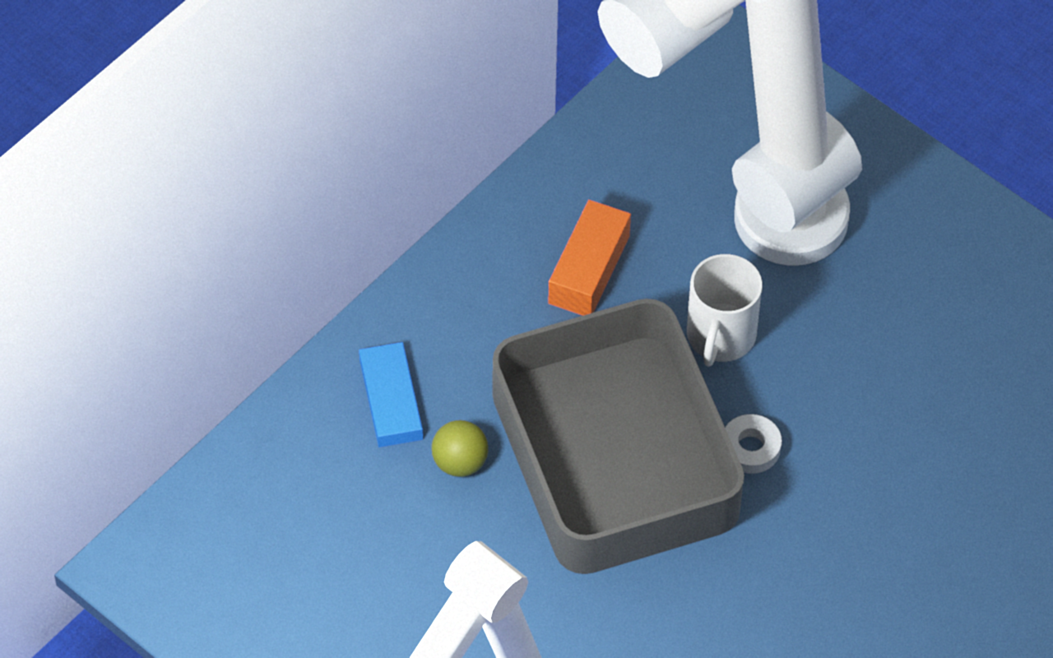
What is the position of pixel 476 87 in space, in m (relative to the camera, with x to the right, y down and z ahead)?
(-0.068, -0.328, 5.089)

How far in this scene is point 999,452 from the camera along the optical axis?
4.43 metres

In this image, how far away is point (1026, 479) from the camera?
14.472 ft

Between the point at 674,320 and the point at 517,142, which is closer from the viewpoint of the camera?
the point at 674,320

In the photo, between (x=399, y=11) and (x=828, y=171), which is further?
(x=399, y=11)

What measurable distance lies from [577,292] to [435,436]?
264 mm

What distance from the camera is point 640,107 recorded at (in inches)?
185.05

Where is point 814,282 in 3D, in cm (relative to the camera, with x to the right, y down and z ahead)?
(35.0, -5.7, 455.9)

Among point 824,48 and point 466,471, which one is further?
point 824,48

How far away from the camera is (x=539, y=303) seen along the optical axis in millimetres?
4540

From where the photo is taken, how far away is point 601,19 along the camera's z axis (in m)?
4.35

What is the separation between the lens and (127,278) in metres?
4.61

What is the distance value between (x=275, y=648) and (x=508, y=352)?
45.6 cm

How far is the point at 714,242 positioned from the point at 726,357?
6.83 inches

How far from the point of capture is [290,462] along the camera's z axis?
14.485ft

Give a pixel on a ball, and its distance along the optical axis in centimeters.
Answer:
(460, 448), 435.5 centimeters

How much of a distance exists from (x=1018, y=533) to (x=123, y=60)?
117.5 cm

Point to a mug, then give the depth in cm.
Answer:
(723, 308), 453.3 cm

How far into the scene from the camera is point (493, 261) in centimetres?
457.2
